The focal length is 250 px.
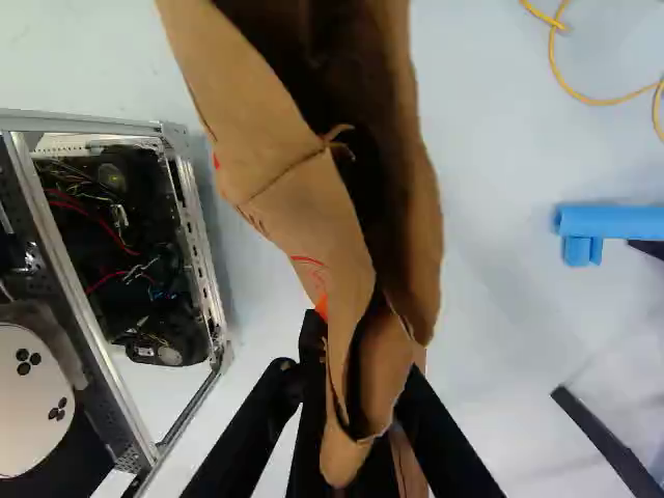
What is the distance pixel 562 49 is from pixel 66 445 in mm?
946

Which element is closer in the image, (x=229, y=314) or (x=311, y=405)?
(x=311, y=405)

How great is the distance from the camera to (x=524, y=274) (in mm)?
532

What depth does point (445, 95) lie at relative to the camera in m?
0.42

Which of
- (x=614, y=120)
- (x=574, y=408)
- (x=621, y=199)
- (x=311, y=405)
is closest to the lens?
(x=311, y=405)

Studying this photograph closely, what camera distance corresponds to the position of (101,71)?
46.5 centimetres

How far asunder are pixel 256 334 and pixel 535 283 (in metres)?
0.69

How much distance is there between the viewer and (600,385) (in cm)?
62.5

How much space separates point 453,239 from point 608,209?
0.829ft

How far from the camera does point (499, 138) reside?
440 millimetres

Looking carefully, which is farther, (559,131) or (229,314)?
(229,314)

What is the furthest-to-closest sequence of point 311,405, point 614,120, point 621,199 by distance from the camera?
point 621,199 → point 614,120 → point 311,405

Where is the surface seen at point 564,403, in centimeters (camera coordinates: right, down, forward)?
(55.8, 36.2, 60.7)

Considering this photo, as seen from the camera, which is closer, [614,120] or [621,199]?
[614,120]

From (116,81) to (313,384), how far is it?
69.4 cm

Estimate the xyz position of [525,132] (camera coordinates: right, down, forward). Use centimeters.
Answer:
(32.3, -22.4, 43.2)

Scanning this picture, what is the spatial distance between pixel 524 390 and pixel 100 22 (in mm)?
1253

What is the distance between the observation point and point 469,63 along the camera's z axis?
40.3 centimetres

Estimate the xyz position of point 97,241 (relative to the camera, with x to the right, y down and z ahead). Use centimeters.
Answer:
(-42.3, -3.0, 41.8)

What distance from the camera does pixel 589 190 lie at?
45.5cm

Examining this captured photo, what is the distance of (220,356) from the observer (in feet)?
1.99

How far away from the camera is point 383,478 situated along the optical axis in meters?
0.08

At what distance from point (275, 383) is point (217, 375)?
0.58 meters
